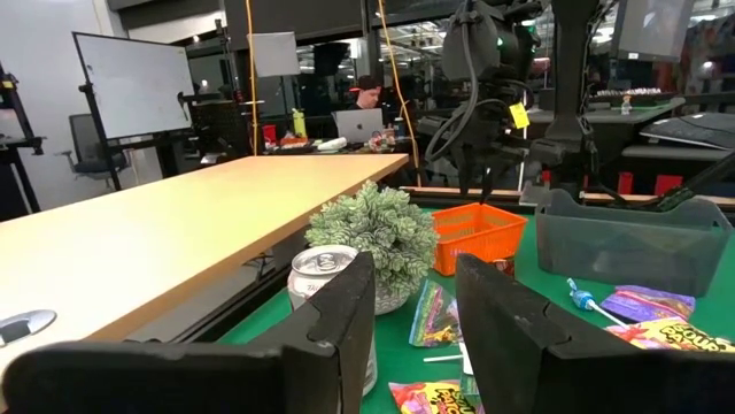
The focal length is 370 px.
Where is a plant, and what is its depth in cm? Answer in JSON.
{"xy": [371, 222], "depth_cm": 39.1}
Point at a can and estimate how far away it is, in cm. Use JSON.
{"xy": [319, 262], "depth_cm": 29.6}
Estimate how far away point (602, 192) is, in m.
0.727
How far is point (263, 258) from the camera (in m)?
0.675
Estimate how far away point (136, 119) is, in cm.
312.8
